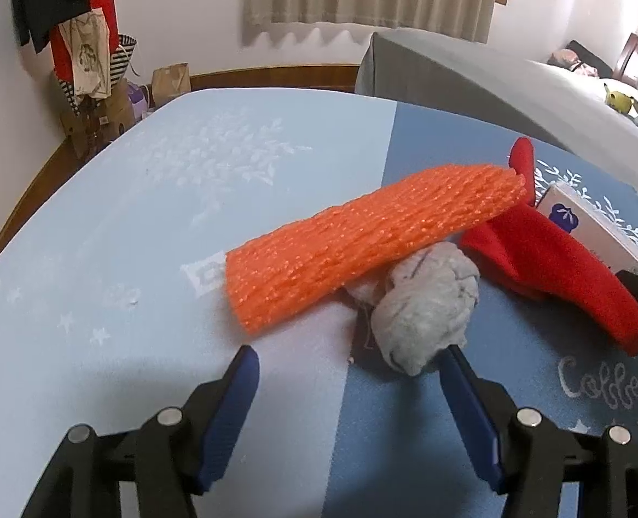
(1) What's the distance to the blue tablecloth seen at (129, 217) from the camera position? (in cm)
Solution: 19.7
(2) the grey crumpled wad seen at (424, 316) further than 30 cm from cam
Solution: no
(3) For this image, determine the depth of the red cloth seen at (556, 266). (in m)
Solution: 0.133
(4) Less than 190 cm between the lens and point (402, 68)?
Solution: yes
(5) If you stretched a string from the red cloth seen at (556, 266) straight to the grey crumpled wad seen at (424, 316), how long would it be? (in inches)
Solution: 3.2
